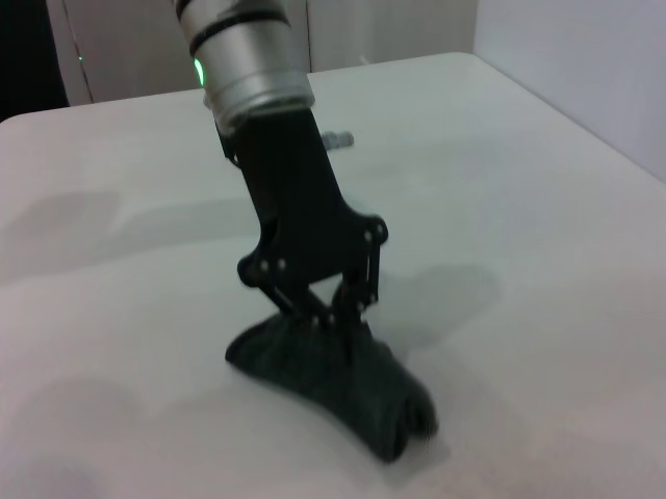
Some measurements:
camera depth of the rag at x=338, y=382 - 0.362 m
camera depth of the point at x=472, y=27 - 0.815 m
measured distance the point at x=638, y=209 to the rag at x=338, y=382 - 0.328 m
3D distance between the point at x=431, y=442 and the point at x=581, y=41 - 0.454 m
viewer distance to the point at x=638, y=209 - 0.539 m
